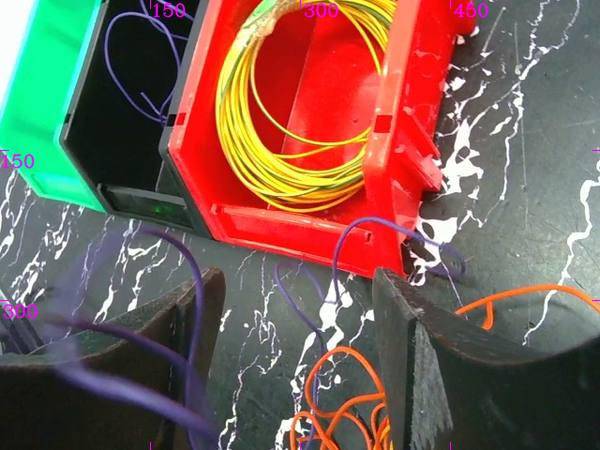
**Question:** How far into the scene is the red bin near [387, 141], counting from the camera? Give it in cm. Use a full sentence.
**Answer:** The camera sees the red bin near [387, 141] at a depth of 14.6 centimetres.

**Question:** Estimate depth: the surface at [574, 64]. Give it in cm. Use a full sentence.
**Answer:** The range from the camera to the surface at [574, 64] is 18.7 centimetres.

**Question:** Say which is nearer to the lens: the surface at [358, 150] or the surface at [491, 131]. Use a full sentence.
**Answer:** Between the surface at [358, 150] and the surface at [491, 131], the one closer to the camera is the surface at [491, 131].

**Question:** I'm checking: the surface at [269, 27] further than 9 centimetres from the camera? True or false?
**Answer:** True.

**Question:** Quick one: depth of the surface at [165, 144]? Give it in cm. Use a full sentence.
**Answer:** Looking through the camera, the surface at [165, 144] is about 21.5 centimetres away.

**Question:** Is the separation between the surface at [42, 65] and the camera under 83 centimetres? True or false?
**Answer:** True.

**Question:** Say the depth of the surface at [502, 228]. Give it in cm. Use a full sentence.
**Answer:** The surface at [502, 228] is at a depth of 19.0 centimetres.

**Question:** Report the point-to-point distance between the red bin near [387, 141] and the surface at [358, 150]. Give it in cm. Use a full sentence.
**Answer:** The segment joining the red bin near [387, 141] and the surface at [358, 150] has a length of 9.3 centimetres.

